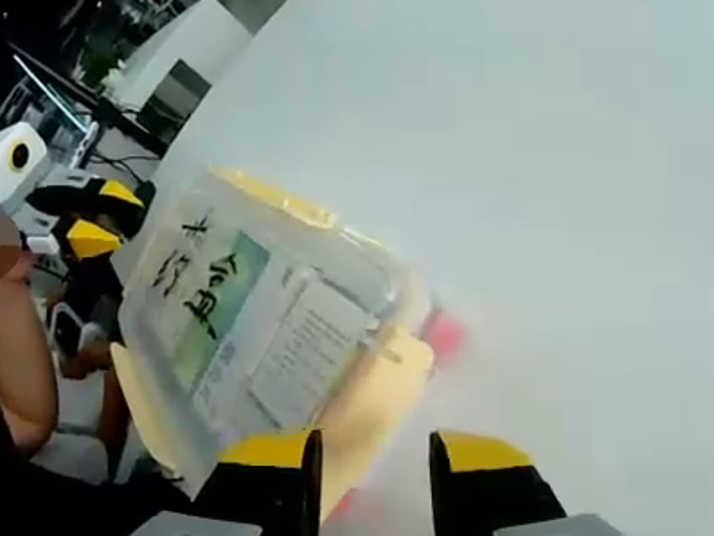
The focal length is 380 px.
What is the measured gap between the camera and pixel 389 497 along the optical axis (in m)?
0.186

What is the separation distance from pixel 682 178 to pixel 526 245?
0.360ft

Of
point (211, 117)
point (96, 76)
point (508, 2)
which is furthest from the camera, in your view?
point (96, 76)

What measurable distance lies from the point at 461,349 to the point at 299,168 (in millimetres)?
230

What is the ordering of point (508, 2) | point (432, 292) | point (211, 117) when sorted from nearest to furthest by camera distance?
point (432, 292) < point (508, 2) < point (211, 117)

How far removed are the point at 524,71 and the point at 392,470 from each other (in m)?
0.294

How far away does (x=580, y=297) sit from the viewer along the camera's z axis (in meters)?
0.173

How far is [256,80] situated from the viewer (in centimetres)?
50.9

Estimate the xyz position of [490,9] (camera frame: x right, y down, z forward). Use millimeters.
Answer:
(129, -256, 298)

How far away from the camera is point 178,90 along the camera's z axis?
1965 millimetres

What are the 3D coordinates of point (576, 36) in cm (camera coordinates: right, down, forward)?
(17.7, -19.0, 23.1)

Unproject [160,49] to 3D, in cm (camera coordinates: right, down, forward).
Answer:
(-103.7, -113.4, 156.0)

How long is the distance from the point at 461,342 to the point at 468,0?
1.155 ft

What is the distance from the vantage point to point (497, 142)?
0.780 feet

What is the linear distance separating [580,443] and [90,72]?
3.296 metres

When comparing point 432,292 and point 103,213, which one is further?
point 103,213

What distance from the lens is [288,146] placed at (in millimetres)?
371

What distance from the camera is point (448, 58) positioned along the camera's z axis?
29.9 centimetres

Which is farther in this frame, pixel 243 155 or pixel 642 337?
pixel 243 155

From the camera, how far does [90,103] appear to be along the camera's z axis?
0.686 m

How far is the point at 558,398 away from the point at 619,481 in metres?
0.056

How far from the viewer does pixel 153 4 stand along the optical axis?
3.573 meters

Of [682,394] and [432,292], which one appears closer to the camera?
[682,394]
